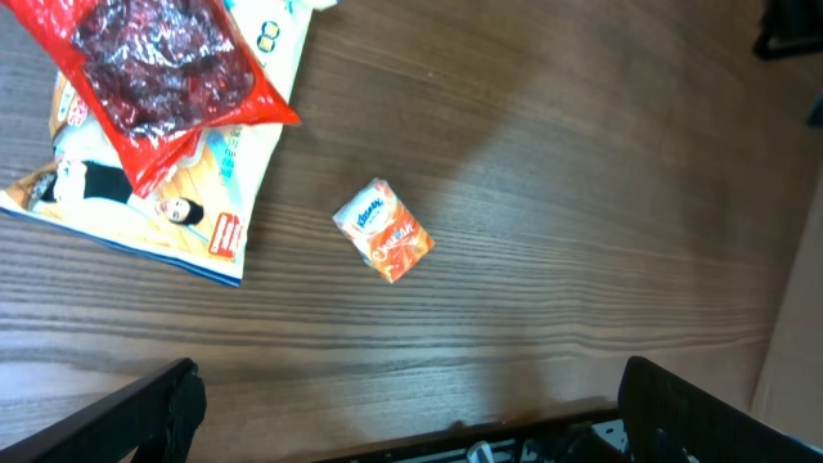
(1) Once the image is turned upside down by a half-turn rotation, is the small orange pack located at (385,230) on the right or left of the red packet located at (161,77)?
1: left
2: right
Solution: 1
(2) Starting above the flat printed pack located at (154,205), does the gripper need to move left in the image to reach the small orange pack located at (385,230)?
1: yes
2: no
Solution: 2
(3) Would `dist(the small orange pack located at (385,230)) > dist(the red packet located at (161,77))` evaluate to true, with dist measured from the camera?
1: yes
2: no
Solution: 1
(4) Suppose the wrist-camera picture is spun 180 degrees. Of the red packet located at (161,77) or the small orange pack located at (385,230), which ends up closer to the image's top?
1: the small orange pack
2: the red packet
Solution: 1
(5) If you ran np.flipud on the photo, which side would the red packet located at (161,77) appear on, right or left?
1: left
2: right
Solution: 1
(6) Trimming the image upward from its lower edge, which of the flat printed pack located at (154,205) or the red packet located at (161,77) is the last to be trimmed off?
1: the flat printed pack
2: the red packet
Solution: 2
